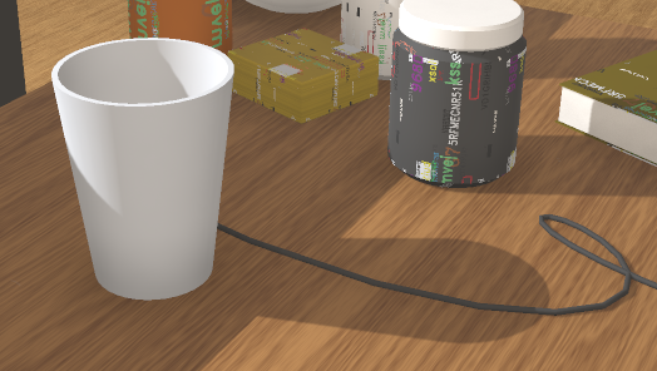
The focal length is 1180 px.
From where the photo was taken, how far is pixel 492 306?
23.41 inches

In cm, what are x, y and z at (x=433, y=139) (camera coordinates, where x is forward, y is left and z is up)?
(69.5, -6.1, 2.7)

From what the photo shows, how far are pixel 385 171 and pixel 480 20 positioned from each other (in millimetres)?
115

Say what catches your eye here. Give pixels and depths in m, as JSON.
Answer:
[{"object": "box", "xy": [304, 74], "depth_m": 0.788}, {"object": "jar", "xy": [457, 87], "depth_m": 0.676}]

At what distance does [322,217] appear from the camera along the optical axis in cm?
67.8

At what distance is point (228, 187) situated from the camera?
2.323 feet

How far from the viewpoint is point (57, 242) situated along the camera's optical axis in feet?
2.123

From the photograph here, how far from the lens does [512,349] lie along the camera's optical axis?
0.568m

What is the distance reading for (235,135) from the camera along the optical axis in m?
0.772

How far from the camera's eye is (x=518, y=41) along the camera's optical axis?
0.690 metres

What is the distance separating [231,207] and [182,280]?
0.314ft

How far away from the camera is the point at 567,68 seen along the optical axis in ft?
2.913

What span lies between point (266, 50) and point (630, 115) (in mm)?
251

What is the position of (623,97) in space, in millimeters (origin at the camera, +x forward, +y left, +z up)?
(770, -192, 58)
